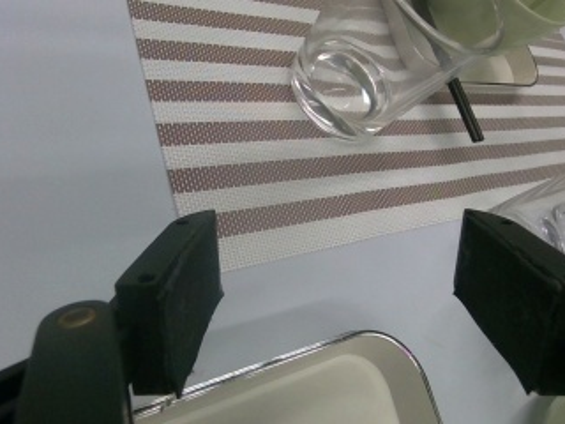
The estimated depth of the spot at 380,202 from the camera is 21 cm.
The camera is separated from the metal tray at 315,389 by 16 cm.
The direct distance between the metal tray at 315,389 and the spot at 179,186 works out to 10 cm.
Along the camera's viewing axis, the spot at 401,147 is 24 cm out.
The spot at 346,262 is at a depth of 19 cm.
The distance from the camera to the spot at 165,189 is 17 cm.
